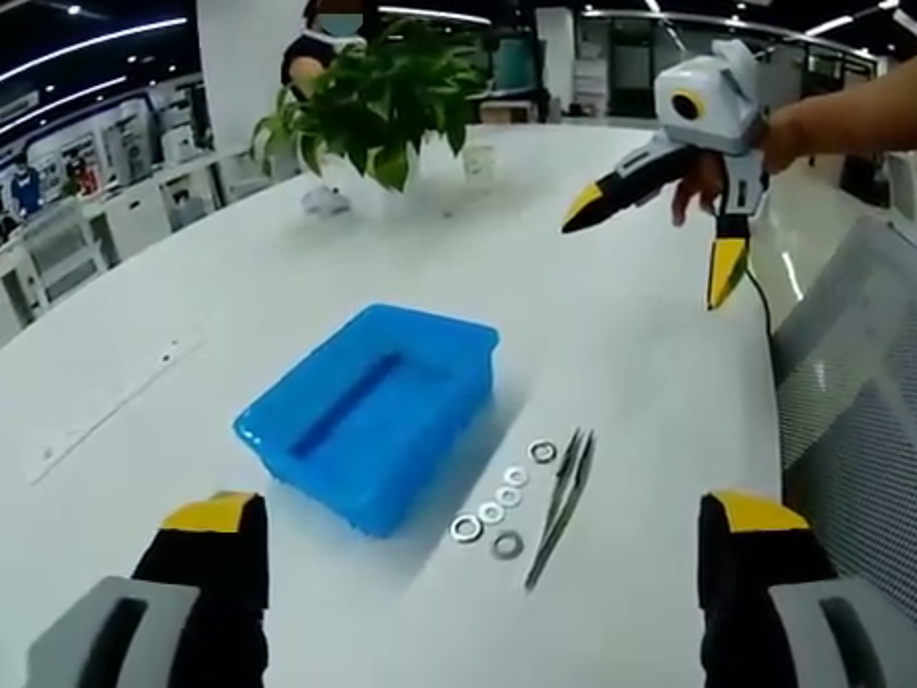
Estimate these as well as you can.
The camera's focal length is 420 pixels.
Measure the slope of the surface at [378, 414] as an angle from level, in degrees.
1°
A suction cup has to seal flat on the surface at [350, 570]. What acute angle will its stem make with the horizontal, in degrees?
90°
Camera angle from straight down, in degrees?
54°
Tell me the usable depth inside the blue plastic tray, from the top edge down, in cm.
5 centimetres
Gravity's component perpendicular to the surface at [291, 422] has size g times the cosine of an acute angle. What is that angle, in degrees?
83°
